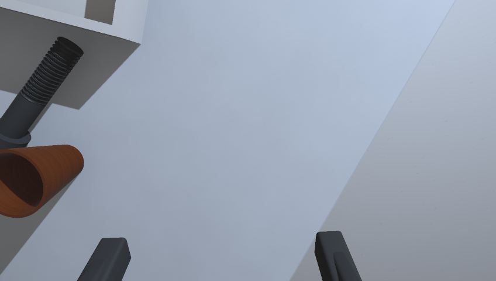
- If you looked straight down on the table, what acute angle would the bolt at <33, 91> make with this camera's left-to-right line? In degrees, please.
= 48
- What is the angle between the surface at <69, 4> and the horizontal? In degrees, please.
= 0
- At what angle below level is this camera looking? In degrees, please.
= 78
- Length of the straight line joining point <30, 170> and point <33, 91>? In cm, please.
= 6.4
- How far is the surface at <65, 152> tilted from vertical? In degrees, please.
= 10
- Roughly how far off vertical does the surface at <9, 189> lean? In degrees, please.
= 9
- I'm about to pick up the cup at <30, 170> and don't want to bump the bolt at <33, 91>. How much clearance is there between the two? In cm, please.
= 1.2
